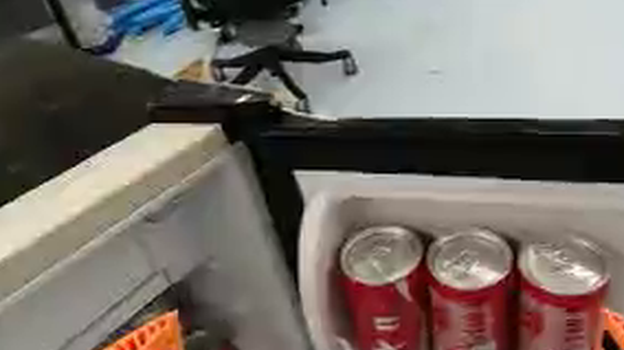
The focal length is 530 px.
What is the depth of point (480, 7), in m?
2.662
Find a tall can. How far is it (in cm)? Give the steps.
Position in the image: (473, 260)
Edges: (431, 300), (510, 300)
Span in the image = 510 - 431 = 79 px
Actual span ≈ 5.0 cm
Depth = focal length · actual span / span in the image = 530 · 5.0 / 79 = 33.5 cm
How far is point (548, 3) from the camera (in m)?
2.605
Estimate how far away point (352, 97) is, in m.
2.057
